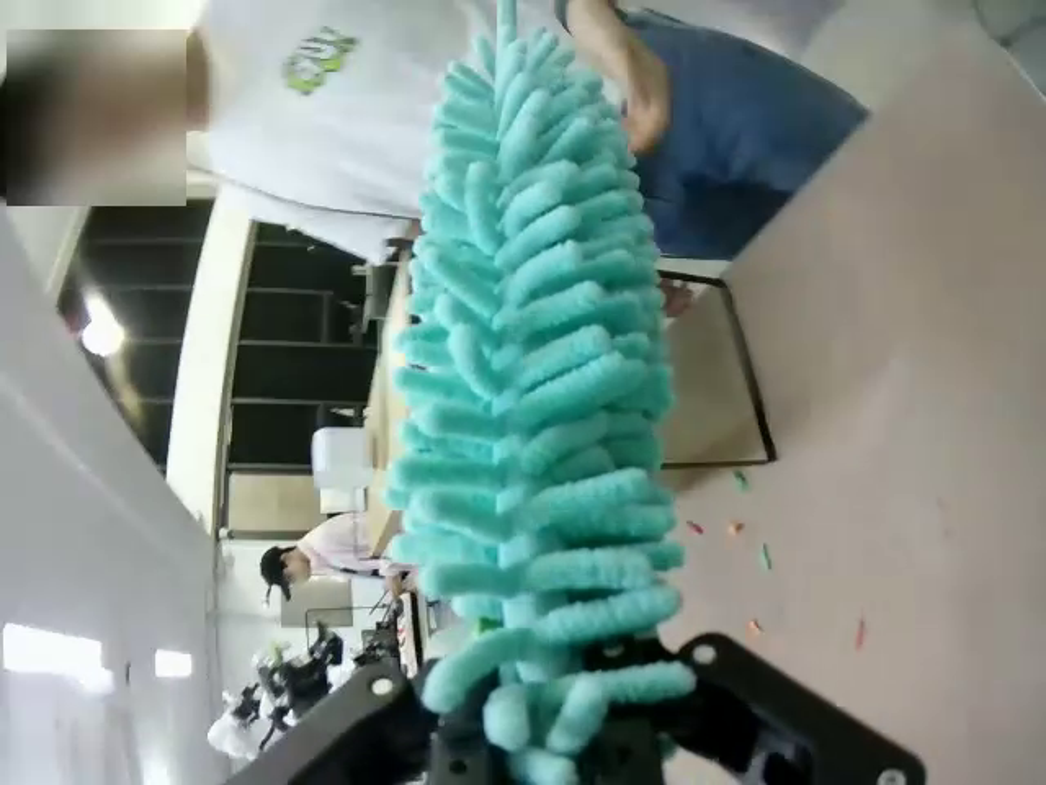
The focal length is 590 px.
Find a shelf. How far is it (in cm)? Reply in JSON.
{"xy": [716, 393], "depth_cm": 61.5}
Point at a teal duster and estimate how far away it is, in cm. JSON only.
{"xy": [533, 409], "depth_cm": 11.8}
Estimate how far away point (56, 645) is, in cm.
191.8
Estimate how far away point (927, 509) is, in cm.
36.1
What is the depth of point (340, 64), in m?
0.527
